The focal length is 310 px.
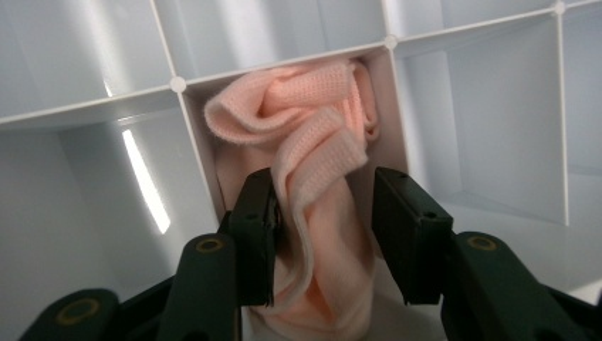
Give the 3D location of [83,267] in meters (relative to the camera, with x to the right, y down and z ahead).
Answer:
(-0.093, 0.042, 0.131)

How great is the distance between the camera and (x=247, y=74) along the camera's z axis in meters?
0.08

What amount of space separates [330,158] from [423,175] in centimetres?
8.9

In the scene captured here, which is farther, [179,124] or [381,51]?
[179,124]

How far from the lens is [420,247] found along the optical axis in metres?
0.07

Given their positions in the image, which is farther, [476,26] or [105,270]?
[105,270]

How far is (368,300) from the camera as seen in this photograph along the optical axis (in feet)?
0.30

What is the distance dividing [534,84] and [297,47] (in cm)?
9.0

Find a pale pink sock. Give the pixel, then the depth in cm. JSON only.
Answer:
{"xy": [313, 121], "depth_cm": 8.5}

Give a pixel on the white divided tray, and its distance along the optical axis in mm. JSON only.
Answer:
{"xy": [85, 107], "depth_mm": 76}

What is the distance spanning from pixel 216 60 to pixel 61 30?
0.06 meters

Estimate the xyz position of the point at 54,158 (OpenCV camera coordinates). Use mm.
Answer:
(-98, -5, 122)

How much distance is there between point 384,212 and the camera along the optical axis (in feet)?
0.27

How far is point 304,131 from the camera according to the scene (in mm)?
85

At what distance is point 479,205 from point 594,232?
1.63 inches

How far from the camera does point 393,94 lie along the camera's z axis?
9.2 centimetres

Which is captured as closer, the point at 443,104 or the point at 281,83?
the point at 281,83

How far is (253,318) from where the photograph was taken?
0.272ft

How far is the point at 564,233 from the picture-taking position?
4.24 inches
